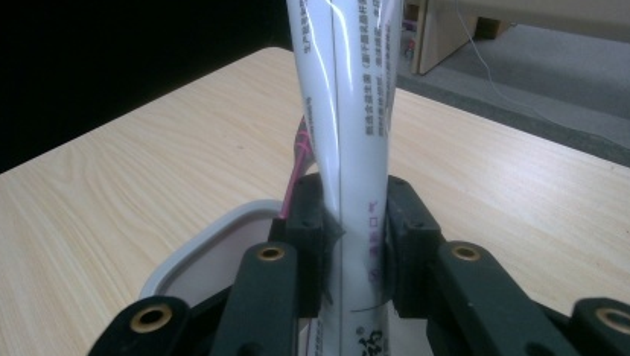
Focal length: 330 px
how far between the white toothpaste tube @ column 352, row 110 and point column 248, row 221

91 millimetres

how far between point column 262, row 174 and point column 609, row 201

310 millimetres

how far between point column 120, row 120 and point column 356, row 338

454 millimetres

